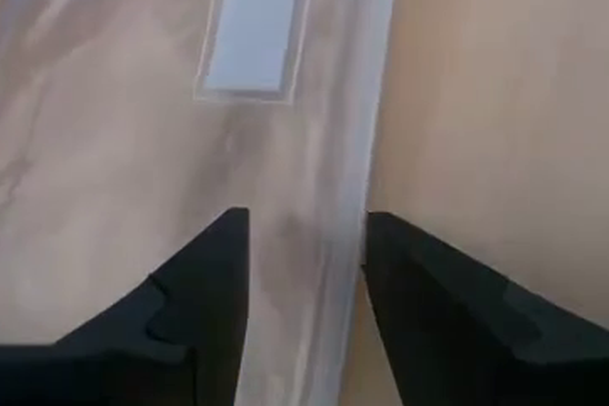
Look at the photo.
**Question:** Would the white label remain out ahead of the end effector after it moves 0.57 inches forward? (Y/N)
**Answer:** Y

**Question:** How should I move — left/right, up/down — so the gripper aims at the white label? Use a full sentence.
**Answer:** To face the white label head-on, the hand should translate 0.5 inches to the left and 1.3 inches up.

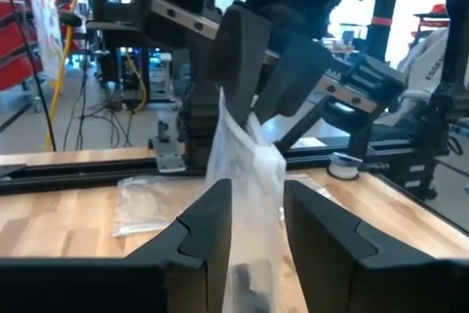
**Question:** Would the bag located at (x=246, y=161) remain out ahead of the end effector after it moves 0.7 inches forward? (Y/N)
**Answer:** Y

